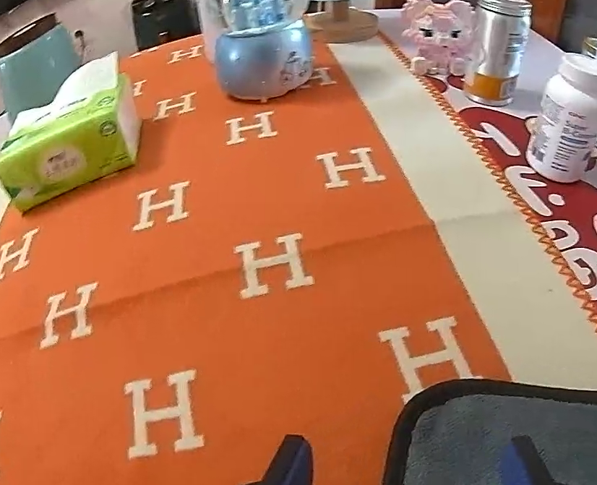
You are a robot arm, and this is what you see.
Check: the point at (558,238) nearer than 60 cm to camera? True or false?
true
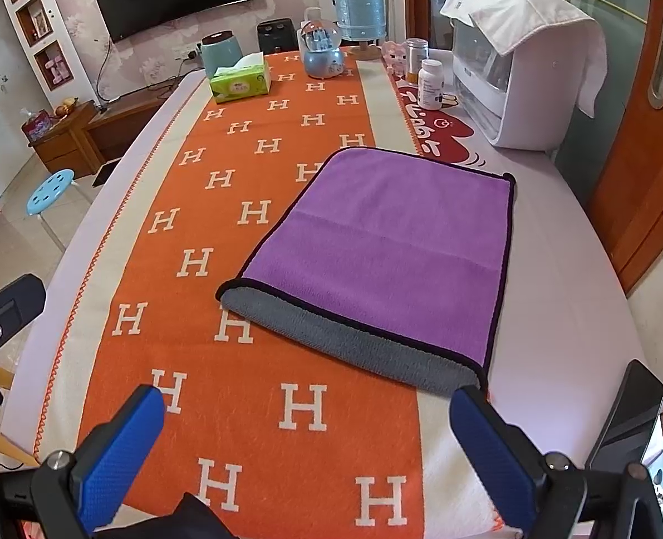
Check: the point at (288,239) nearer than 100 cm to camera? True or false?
true
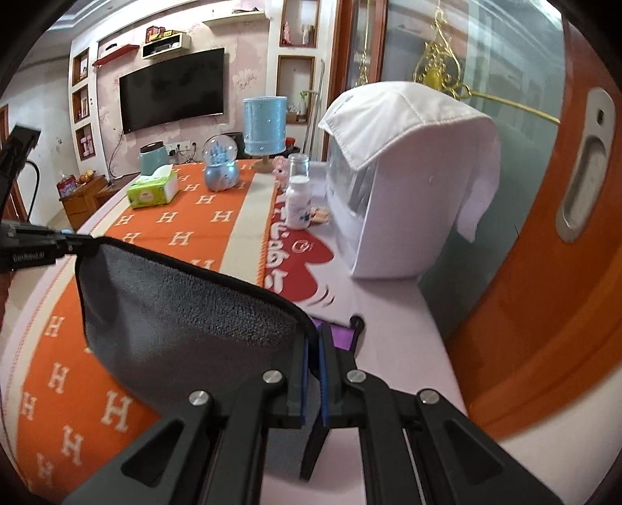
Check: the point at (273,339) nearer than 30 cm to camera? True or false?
true
